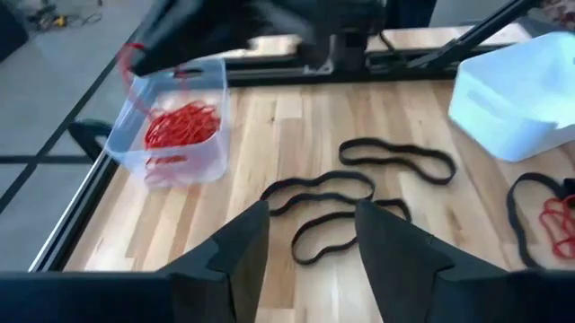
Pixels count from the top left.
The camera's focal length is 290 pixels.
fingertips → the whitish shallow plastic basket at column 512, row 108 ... 14 inches.
